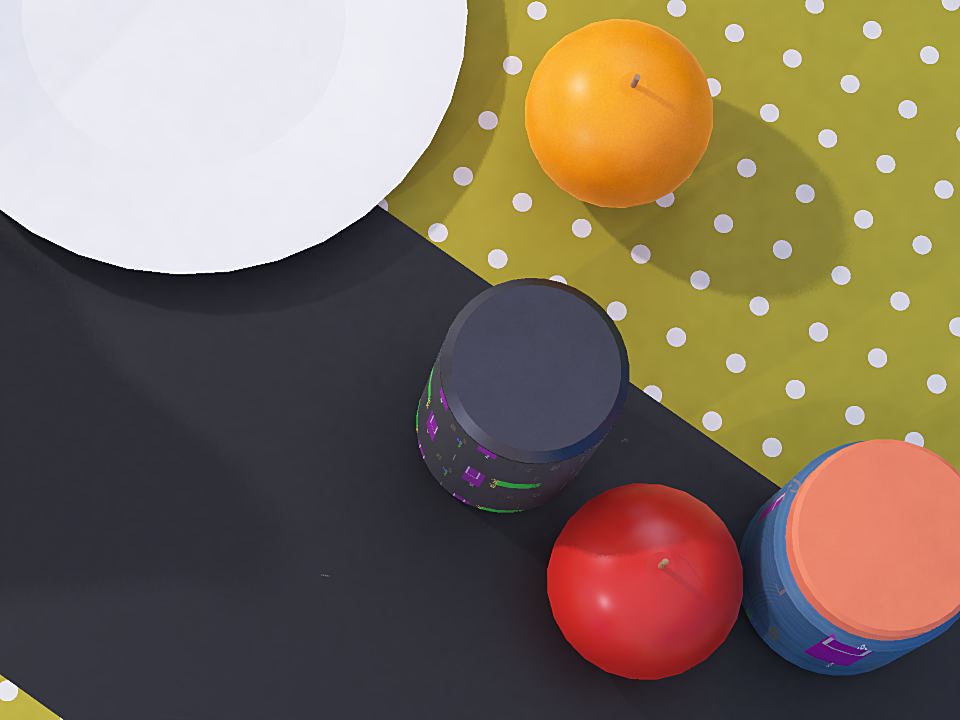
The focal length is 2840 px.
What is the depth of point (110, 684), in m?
1.157
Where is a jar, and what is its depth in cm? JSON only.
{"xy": [856, 558], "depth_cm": 110.3}
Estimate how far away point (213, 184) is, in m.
1.205
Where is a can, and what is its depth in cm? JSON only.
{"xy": [521, 394], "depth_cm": 109.1}
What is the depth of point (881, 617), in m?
1.098
